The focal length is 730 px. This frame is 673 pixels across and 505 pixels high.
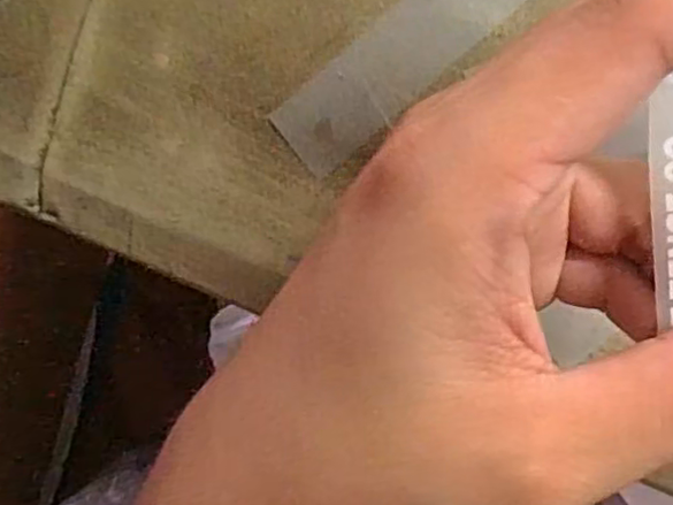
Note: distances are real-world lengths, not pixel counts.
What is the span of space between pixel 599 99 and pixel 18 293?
86.6cm

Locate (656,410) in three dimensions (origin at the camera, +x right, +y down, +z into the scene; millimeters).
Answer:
(53, 26, 117)

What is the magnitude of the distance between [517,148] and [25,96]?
7.31 inches

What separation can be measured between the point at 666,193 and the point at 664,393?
0.040 metres

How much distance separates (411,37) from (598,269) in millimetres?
95

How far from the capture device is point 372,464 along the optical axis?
123mm

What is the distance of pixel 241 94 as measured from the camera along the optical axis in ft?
0.737

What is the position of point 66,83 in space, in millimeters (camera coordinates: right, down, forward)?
(-83, -54, 237)

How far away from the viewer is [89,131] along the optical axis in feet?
0.786

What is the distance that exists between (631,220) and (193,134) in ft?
0.453

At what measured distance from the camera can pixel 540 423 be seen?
0.383 feet

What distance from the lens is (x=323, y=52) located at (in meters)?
0.216

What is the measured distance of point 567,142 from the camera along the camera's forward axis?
10.9 cm

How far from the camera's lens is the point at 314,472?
0.129m

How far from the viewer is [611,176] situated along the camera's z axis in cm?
14.3

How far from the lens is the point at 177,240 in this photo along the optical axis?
241 mm

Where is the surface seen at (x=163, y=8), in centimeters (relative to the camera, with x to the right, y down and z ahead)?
(-5.1, -7.5, 22.5)

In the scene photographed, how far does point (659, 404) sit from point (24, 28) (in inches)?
8.45
